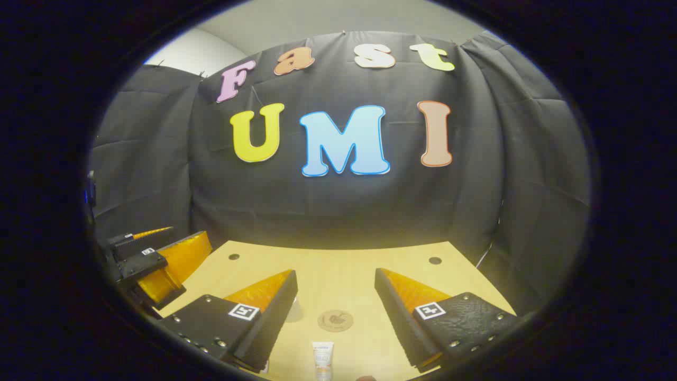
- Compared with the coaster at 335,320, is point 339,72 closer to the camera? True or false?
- false
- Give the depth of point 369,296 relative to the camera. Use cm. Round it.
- 37 centimetres
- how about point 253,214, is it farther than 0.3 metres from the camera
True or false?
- true
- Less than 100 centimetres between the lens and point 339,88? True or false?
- true
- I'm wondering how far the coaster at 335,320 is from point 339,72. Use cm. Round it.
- 96 centimetres
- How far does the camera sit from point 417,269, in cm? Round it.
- 46 centimetres
